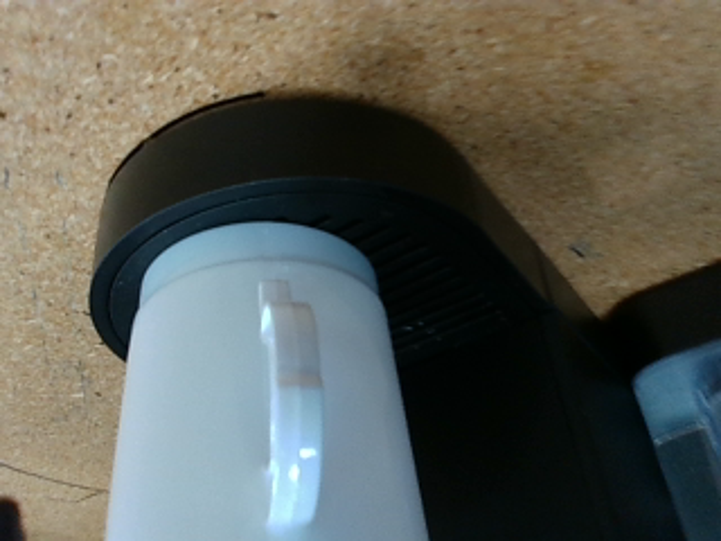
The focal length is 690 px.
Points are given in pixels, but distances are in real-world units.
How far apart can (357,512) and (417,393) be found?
0.334ft

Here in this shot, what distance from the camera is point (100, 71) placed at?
0.530 ft

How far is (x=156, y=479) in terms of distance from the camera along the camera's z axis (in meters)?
0.133

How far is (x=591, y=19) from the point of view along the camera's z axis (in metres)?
0.165

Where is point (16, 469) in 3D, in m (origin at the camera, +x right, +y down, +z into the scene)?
(-0.179, 0.101, 0.350)

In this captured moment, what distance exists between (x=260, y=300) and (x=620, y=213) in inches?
5.35

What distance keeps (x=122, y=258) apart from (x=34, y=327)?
0.323 ft

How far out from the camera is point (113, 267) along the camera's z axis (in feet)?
0.573

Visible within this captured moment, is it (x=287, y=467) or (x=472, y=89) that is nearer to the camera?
(x=287, y=467)

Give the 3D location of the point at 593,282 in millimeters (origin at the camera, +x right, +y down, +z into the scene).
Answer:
(85, 5, 265)

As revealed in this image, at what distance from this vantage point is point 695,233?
0.245 meters

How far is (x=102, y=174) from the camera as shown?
7.45 inches

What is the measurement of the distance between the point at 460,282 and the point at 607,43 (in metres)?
0.074

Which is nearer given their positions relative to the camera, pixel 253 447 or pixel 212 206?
pixel 253 447

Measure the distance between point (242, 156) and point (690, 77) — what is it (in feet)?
0.391

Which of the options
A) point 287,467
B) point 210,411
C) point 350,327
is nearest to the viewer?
point 287,467

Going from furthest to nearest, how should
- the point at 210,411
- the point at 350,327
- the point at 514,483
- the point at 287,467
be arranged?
the point at 514,483 → the point at 350,327 → the point at 210,411 → the point at 287,467

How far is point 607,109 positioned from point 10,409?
0.264 meters

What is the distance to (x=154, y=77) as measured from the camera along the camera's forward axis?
165 mm

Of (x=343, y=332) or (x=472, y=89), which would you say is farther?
(x=472, y=89)

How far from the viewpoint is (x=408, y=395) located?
233mm

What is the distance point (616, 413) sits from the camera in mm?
233

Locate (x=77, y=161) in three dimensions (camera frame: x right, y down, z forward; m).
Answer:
(-0.078, -0.029, 0.184)
